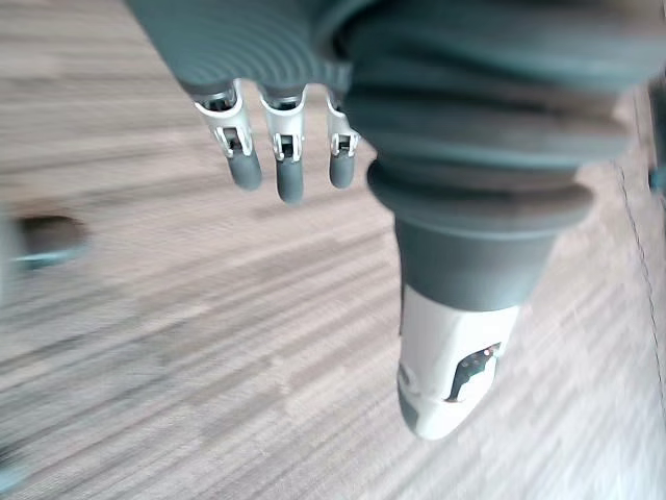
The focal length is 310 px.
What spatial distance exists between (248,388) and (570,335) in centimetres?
149.2

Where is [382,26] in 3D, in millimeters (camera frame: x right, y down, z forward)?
(8, -45, 62)

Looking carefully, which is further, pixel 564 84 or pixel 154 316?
pixel 154 316

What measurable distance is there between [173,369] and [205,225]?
0.256 metres

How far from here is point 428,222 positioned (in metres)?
0.076

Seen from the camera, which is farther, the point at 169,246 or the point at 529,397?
the point at 529,397

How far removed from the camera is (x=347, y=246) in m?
0.749

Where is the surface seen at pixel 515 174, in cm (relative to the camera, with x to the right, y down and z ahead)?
(3.7, -1.7, 6.7)

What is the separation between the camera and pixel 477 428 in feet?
3.362

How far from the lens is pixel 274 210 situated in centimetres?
65.0

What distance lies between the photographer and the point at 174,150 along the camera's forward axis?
1.817 ft

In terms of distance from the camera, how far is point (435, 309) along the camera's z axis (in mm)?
97

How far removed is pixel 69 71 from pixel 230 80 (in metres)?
0.558

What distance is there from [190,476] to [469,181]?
0.695 meters

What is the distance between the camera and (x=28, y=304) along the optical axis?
44.7 centimetres

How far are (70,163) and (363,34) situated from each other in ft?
1.945

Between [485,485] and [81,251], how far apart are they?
1.291 metres

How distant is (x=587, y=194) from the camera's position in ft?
0.244

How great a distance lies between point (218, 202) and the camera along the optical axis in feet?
1.936

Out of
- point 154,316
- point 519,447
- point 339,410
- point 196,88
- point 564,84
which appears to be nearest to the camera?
point 564,84

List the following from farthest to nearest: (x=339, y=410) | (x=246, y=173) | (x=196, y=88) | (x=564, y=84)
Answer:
(x=339, y=410)
(x=246, y=173)
(x=196, y=88)
(x=564, y=84)

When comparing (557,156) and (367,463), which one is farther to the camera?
(367,463)

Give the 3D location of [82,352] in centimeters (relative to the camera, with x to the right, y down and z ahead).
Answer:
(-39.1, 14.4, 47.9)
